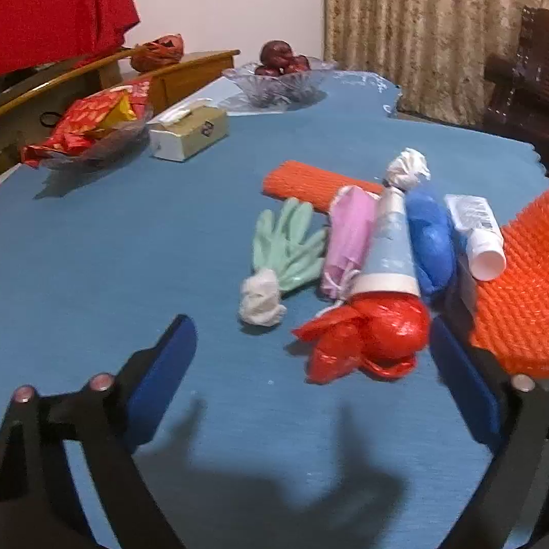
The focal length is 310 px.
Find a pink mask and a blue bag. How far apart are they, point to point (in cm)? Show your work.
Pink mask: at (351, 238), depth ≈ 23.9 cm
Blue bag: at (430, 238), depth ≈ 22.0 cm
Difference across the image ≈ 5.7 cm
Depth difference = 23.9 - 22.0 = 1.9 cm
Straight-line distance = √(difference across the image² + depth difference²) = √(5.7² + 1.9²) = 6.0 cm
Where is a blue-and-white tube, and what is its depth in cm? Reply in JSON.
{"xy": [389, 248], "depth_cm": 21.1}
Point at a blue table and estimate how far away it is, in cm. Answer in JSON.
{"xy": [108, 259], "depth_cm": 29.9}
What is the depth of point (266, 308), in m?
0.216
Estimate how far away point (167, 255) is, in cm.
30.3
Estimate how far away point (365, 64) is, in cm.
222.9
